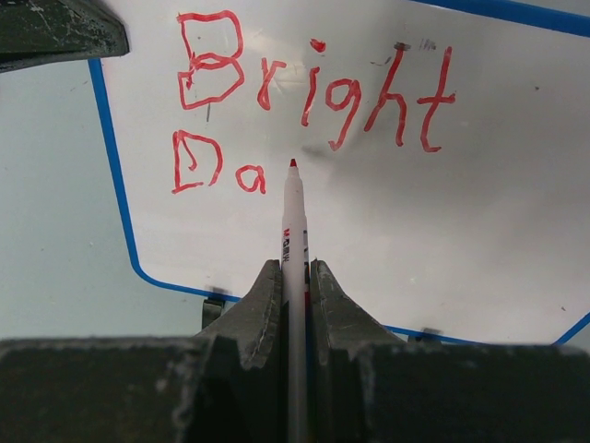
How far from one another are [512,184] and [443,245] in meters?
0.049

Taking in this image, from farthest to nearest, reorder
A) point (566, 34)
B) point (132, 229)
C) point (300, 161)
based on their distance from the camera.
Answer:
1. point (132, 229)
2. point (300, 161)
3. point (566, 34)

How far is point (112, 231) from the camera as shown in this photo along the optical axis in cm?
29.9

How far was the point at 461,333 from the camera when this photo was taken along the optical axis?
0.266 m

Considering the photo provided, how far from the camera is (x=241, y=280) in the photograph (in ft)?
0.855

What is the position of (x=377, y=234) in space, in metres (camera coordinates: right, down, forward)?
(0.045, 0.007, 0.218)

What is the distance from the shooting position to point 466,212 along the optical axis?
0.199 metres

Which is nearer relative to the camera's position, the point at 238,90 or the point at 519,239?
the point at 238,90

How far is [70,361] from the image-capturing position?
34mm

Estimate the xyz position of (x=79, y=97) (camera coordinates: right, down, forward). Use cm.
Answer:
(-16.9, -9.7, 31.2)

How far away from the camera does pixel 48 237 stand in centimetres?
29.7

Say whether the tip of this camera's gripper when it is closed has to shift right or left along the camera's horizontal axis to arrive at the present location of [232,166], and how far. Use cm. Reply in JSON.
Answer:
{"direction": "left", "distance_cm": 3.3}

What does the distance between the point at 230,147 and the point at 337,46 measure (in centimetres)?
7.0

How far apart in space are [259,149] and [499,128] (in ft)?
0.351

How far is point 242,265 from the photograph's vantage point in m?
0.251

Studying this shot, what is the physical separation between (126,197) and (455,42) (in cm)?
18.1

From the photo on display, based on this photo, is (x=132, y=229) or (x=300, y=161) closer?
(x=300, y=161)

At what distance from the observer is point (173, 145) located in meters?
0.196

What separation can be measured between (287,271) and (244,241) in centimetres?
11.2

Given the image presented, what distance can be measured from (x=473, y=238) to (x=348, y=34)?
125 millimetres

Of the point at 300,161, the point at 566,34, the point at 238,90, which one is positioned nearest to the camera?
the point at 566,34

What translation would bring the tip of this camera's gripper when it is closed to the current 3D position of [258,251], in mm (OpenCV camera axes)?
(-23, 0, 91)

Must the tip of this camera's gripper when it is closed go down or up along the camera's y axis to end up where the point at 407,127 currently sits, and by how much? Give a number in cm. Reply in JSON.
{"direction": "up", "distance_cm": 5.9}

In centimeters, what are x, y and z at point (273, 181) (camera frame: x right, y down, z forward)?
(-1.1, -2.0, 20.3)

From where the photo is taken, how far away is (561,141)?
6.54 inches

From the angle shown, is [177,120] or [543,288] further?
[543,288]

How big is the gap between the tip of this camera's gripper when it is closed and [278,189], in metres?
0.068
